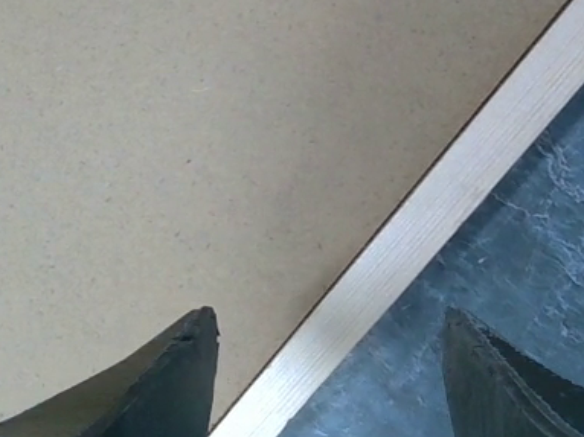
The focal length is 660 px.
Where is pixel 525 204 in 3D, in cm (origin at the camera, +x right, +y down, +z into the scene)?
(6.5, -0.4, 17.9)

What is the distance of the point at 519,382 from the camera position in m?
0.10

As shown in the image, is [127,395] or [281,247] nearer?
[127,395]

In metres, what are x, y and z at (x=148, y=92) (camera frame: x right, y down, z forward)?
(-0.042, -0.037, 0.198)

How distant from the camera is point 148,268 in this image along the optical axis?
0.678 feet

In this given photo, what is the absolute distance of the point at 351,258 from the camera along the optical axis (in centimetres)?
19.1

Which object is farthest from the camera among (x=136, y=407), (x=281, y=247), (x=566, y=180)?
(x=281, y=247)

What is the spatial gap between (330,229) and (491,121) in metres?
0.06

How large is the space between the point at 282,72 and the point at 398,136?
37 millimetres

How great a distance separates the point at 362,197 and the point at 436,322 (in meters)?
0.04

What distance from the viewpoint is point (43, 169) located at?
8.25 inches

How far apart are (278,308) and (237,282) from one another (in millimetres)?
15

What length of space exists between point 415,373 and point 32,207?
130 millimetres

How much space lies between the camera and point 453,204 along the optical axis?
0.569 ft

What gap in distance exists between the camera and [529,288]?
0.18m

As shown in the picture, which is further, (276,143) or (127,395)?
(276,143)

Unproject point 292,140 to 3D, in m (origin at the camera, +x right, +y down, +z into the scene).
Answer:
(0.000, -0.022, 0.190)

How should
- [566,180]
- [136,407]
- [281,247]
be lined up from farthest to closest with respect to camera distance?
[281,247] > [566,180] > [136,407]

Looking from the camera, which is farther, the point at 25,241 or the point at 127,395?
the point at 25,241

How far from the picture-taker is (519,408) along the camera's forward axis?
8.5 centimetres

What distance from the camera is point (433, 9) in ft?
0.58

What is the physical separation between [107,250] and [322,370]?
0.253 ft

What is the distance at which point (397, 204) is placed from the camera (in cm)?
18.5
